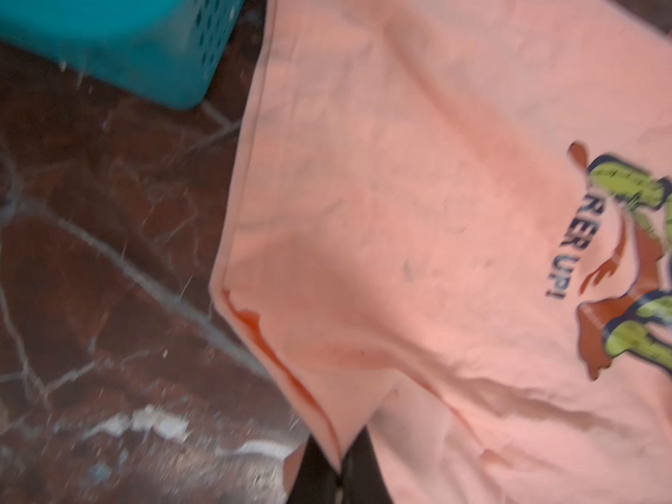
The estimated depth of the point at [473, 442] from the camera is 186 mm.
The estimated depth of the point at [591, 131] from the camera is 232 mm.
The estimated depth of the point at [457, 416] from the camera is 186 mm.
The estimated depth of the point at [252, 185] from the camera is 187 mm.
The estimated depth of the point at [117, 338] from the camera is 167 mm.
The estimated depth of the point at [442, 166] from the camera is 203 mm.
